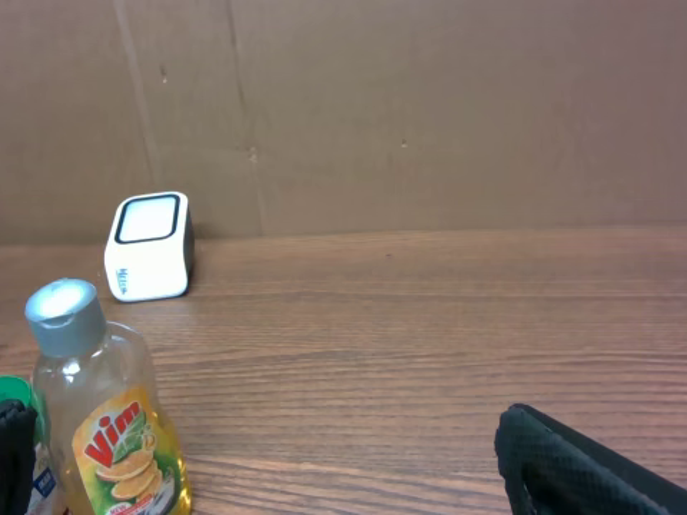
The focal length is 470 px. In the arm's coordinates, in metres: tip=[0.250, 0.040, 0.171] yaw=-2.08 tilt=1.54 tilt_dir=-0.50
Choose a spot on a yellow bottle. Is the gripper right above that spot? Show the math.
Yellow bottle: pixel (109, 421)
Going straight down, the gripper lands: below the picture
Offset right in the picture ~ -0.092 m
Offset up in the picture ~ 0.094 m
Picture right, in the arm's axes = (cos(yaw), sin(yaw)) = (cos(-2.08), sin(-2.08)) = (-0.487, -0.873)
Picture up, in the arm's axes = (-sin(yaw), cos(yaw)) = (0.873, -0.487)
Move = offset right * picture right + offset up * picture up = -0.092 * (-0.487, -0.873) + 0.094 * (0.873, -0.487) = (0.127, 0.035) m
Target = tip + move = (0.250, 0.040) + (0.127, 0.035) = (0.377, 0.075) m
Distance to move = sqrt(0.127**2 + 0.035**2) = 0.132 m
Lined up (within 0.02 m)? 0.132 >= 0.02, so no
